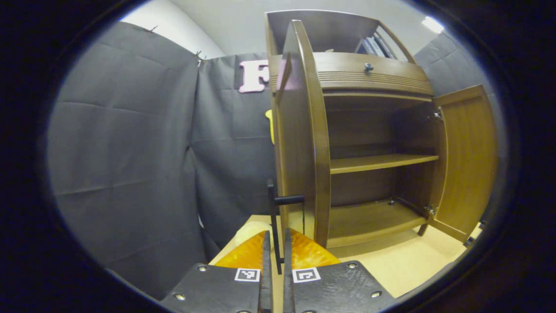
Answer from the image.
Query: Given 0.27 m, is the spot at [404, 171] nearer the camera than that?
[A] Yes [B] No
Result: B
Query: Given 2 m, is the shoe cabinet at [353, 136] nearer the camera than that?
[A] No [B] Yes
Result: B
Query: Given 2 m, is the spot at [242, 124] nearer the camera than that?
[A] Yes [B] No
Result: A
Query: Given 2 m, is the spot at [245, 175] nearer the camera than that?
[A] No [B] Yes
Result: B
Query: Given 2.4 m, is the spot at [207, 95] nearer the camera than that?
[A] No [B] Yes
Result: B
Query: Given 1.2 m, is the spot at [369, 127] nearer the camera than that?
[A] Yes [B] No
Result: A
